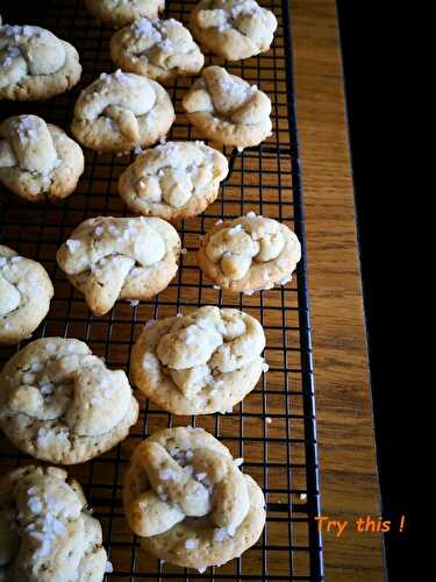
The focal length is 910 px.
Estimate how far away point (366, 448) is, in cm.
41.3
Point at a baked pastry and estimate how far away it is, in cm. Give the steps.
Location: (191, 499)
Edge pixels: (137, 447), (244, 551)
Span in pixels = √((244 − 137)² + (551 − 447)²) = 149 px
True span ≈ 5.6 cm
Depth = focal length × true span / span in pixels = 910 × 5.6 / 149 = 34.2 cm
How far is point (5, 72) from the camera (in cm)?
44.6
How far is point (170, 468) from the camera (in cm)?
34.4
